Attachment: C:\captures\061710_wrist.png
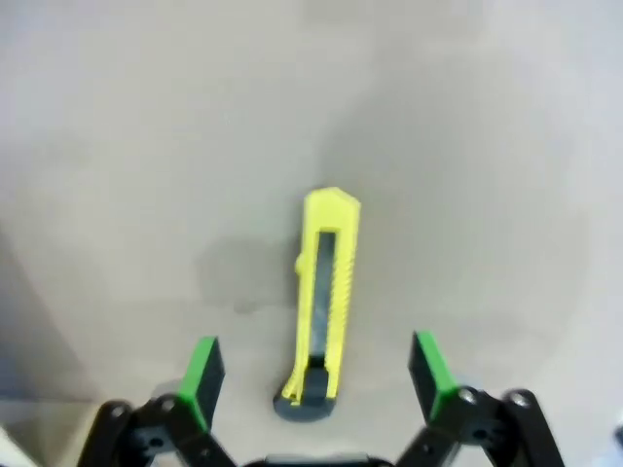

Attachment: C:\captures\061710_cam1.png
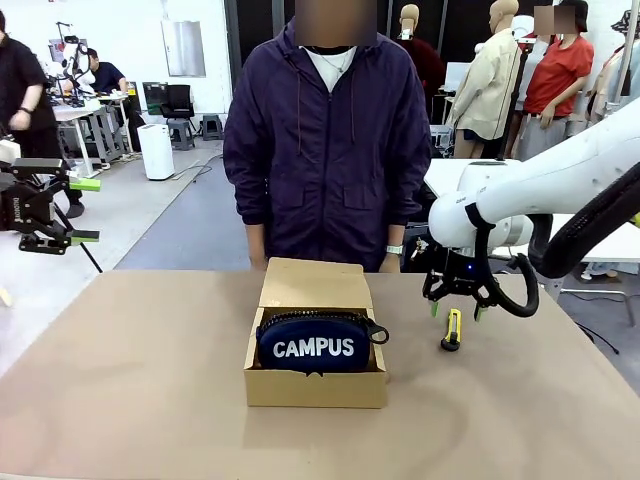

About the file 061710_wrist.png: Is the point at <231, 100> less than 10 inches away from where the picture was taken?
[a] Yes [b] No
a

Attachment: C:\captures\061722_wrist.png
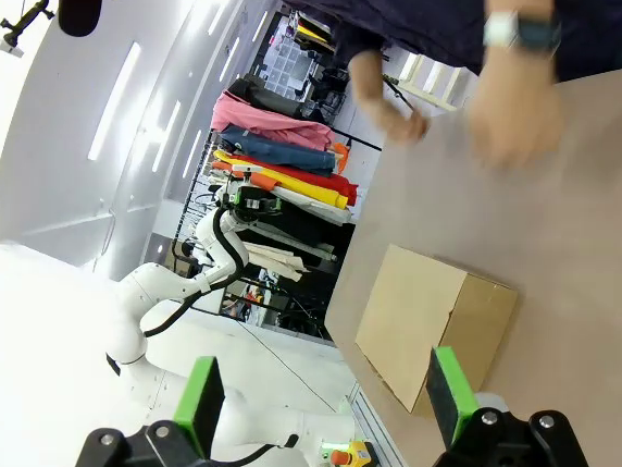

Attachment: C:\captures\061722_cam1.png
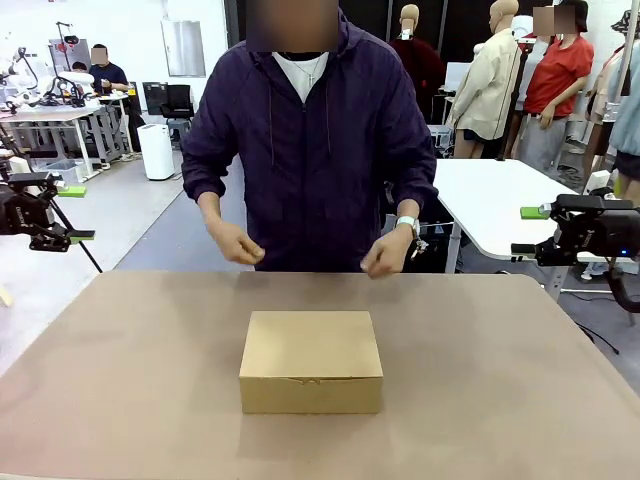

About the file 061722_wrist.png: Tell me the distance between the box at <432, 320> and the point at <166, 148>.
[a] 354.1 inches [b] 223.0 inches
b

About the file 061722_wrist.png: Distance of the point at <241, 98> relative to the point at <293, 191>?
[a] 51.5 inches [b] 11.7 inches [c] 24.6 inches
c

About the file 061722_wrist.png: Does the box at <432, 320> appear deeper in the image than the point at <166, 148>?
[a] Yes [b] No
b

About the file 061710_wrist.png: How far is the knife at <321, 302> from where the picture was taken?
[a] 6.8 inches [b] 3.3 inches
a

